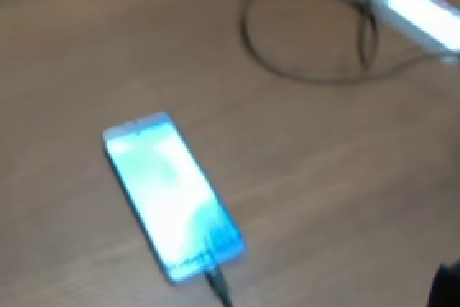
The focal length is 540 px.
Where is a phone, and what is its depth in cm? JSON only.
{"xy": [193, 233], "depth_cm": 46.4}
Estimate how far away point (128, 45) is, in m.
0.64
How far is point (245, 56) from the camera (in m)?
0.63
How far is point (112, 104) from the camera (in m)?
0.57
